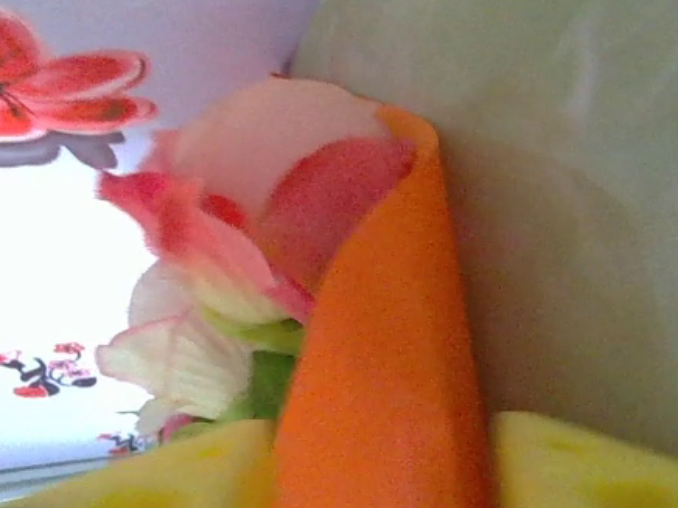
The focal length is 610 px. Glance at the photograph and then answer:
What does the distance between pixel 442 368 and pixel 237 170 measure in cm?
6.6

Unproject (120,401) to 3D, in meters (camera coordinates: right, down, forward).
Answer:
(-0.196, 0.132, 0.565)

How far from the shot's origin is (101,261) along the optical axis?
348mm

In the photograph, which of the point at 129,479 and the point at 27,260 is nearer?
the point at 129,479

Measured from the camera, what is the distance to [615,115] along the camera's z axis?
3.59 inches

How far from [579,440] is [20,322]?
15.57 inches

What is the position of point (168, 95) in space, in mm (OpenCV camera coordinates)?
(-68, -64, 242)

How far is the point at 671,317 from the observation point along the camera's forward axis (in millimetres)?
84

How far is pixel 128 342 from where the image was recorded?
20.2 centimetres

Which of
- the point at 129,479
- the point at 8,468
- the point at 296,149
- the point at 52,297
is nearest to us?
the point at 129,479

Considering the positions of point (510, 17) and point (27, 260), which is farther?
point (27, 260)

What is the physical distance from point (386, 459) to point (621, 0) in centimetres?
8.0

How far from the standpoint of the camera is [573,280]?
0.101 meters

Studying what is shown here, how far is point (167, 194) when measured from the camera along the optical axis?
13.8 centimetres

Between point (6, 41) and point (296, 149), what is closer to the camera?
point (296, 149)

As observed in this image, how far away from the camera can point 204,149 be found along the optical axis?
139 mm

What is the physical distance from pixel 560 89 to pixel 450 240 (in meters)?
0.035

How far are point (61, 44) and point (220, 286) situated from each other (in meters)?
0.128

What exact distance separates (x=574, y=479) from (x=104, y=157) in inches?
9.70

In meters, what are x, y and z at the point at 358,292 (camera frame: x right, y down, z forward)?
(0.004, 0.007, 0.108)

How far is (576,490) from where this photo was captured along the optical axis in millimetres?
70

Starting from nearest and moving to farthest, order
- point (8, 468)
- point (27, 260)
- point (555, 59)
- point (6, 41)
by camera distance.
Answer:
point (555, 59) → point (6, 41) → point (27, 260) → point (8, 468)

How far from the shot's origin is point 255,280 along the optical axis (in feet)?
0.448
